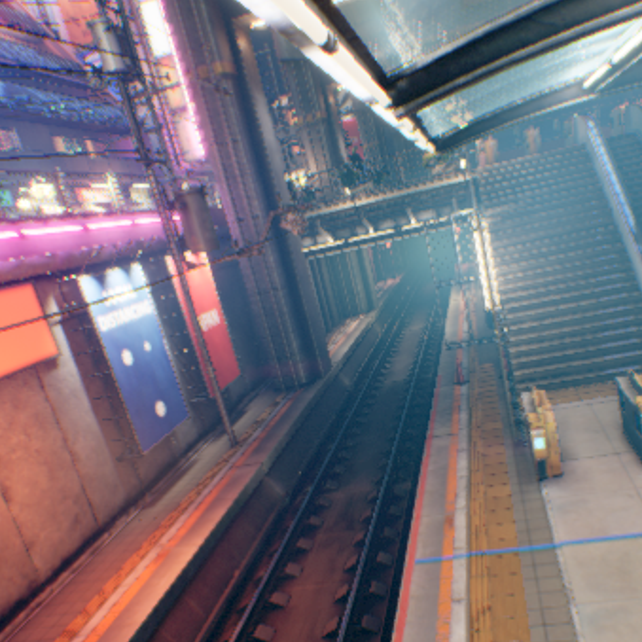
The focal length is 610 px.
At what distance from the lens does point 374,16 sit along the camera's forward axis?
29730 millimetres

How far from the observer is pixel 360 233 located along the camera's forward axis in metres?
27.4

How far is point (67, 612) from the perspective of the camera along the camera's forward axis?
36.0 ft

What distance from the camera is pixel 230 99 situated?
21594 millimetres

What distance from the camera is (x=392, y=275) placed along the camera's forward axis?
53542mm

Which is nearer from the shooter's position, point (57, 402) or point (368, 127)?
point (57, 402)

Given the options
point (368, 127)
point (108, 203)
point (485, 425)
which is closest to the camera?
point (485, 425)

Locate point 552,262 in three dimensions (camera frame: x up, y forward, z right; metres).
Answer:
(1.77, 18.98, 7.36)

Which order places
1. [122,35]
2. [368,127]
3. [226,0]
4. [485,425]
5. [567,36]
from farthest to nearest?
[368,127], [122,35], [226,0], [485,425], [567,36]

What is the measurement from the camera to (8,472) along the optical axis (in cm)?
1185

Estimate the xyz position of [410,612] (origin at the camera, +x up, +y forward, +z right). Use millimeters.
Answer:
(-4335, 8388, 1323)

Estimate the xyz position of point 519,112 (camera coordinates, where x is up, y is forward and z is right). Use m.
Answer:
(3.81, 11.66, 3.77)

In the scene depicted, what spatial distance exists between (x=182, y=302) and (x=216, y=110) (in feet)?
23.6

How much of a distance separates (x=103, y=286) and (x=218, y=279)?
8071mm

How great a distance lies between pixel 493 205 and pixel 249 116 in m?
9.02

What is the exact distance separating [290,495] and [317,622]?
19.7ft

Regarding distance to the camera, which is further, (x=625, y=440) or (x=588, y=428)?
(x=588, y=428)

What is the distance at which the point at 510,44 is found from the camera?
16.7ft

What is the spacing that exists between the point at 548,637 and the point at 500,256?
14.6 m

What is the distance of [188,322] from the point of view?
18525 mm

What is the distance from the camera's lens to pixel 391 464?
16.0m

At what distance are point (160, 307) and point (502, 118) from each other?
1114cm

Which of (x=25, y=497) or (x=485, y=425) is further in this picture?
(x=485, y=425)
